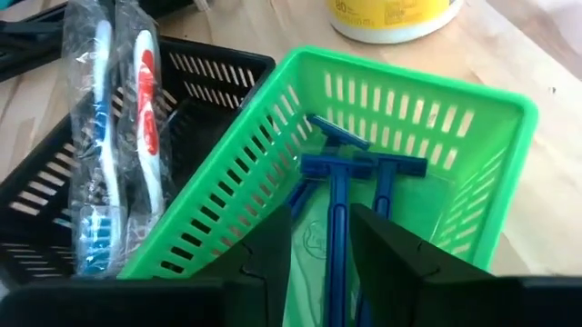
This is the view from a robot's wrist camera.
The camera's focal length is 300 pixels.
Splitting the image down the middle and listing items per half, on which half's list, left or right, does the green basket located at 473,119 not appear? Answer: Left.
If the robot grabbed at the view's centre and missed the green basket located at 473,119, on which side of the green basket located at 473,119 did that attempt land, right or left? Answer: Left.
